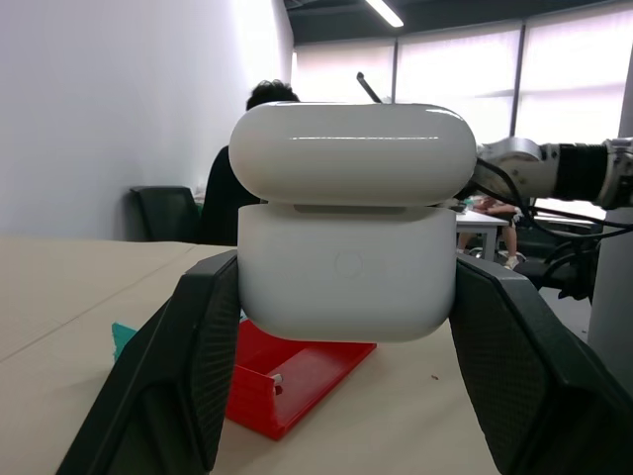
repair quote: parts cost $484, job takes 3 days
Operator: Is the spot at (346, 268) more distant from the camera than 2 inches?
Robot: Yes.
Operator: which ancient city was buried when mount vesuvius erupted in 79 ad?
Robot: pompeii
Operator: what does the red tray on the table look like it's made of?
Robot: probably plastic
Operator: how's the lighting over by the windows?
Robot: it's very bright there, with the windows looking washed out.
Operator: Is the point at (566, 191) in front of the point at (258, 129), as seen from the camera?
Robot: No.
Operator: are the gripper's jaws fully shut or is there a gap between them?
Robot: there's a gap between them, with a white object held in it.
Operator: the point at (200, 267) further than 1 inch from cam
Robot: Yes.
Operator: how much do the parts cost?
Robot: $484
